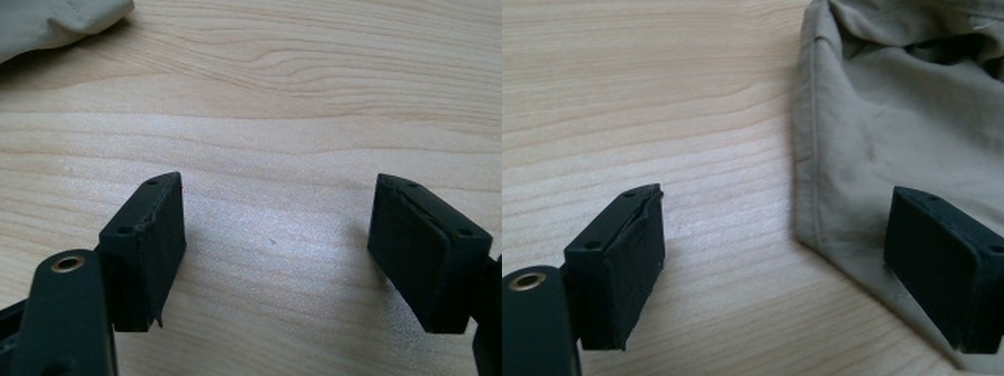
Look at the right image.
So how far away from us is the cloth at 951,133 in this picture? The cloth at 951,133 sits about 5.6 in away.
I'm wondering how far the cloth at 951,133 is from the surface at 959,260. Just about 3.6 in.
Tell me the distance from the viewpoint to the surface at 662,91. That's 5.7 in.
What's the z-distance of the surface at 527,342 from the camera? That's 1.9 in.
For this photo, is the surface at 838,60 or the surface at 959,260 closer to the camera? The surface at 959,260 is closest.
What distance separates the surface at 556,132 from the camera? Roughly 5.0 in.
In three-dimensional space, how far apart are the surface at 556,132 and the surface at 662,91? ~1.8 in
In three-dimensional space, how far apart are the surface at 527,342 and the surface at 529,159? I'd say 3.7 in.
